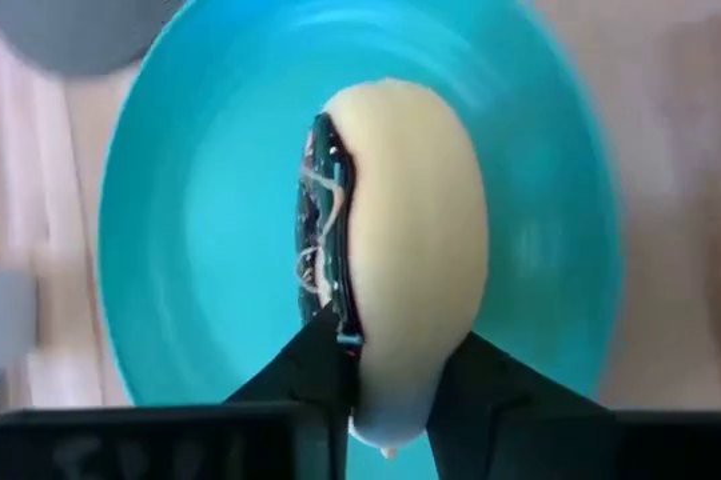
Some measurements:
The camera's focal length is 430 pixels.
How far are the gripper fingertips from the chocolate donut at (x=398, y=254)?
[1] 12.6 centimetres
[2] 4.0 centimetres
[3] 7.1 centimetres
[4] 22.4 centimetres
[2] 4.0 centimetres
